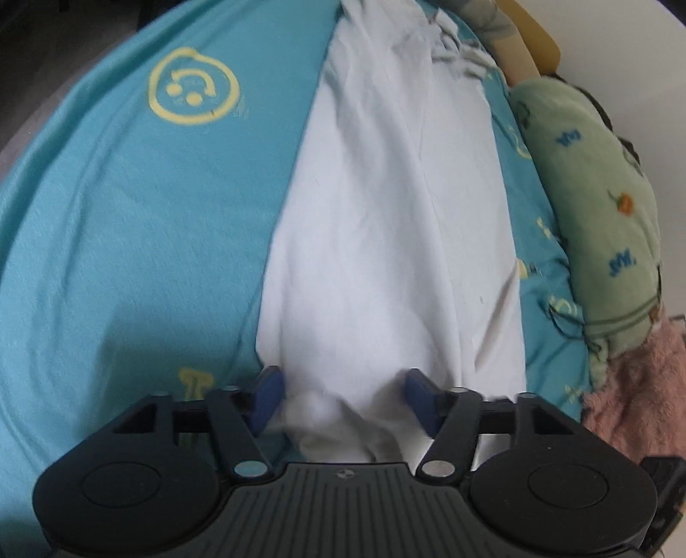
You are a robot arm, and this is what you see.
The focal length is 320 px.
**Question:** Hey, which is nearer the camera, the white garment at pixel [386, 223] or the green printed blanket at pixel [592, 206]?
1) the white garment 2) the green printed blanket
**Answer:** 1

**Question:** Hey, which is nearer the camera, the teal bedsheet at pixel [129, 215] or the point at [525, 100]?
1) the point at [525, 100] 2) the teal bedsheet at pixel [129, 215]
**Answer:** 2

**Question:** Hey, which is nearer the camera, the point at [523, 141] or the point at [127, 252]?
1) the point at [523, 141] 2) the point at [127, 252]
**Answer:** 2

